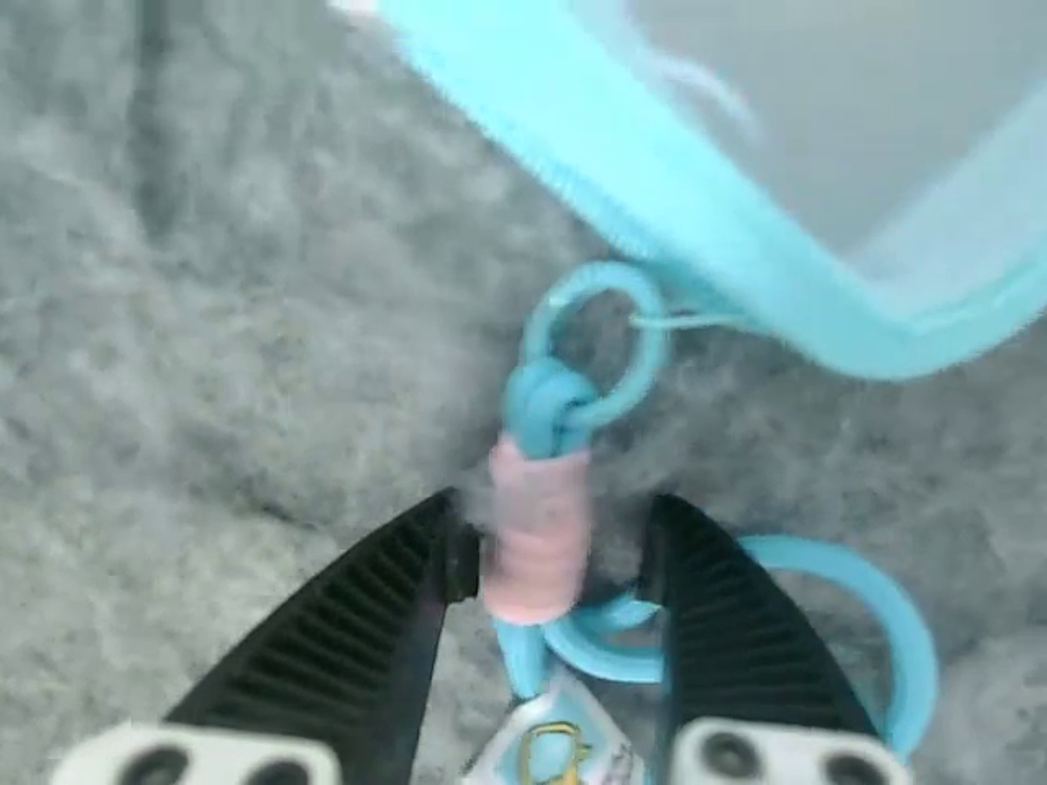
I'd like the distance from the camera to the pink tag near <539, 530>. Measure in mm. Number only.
112
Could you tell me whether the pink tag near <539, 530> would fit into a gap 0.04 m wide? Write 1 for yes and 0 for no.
1
